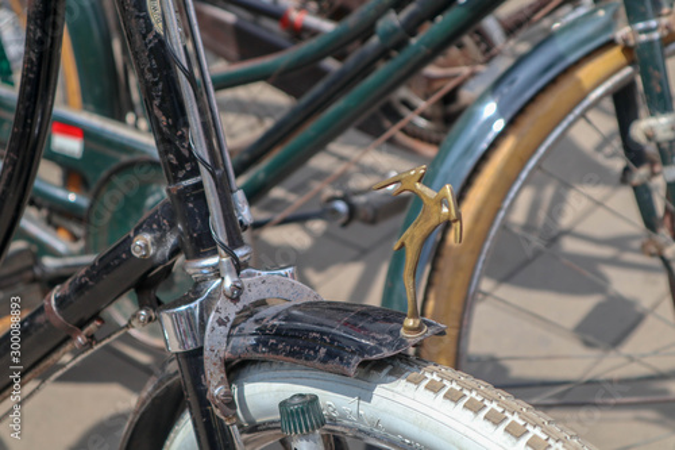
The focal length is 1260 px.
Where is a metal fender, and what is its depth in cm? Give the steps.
Pixel: (278, 342)
Endpoints: (127, 423), (429, 320)
Apparent span = sqrt((429 - 127)**2 + (423 - 320)**2) = 319 px
Actual span ~ 21.9 cm
Distance from the camera = focal length * actual span / apparent span = 1260 * 21.9 / 319 = 86.5 cm
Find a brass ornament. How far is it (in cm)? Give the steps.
Pixel: (421, 231)
Endpoints: (411, 337), (425, 166)
Apparent span = sqrt((425 - 411)**2 + (337 - 166)**2) = 172 px
Actual span ~ 11.1 cm
Distance from the camera = focal length * actual span / apparent span = 1260 * 11.1 / 172 = 81.3 cm
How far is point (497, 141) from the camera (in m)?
1.139
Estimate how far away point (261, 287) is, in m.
0.888
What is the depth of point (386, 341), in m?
0.828
